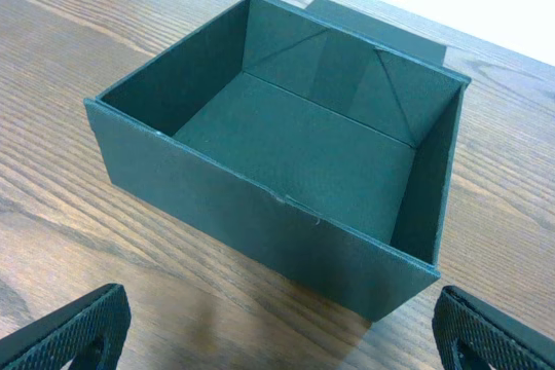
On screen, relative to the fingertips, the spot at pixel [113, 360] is lower.
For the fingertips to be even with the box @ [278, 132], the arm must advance 223 millimeters.
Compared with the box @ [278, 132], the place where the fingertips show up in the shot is lower.
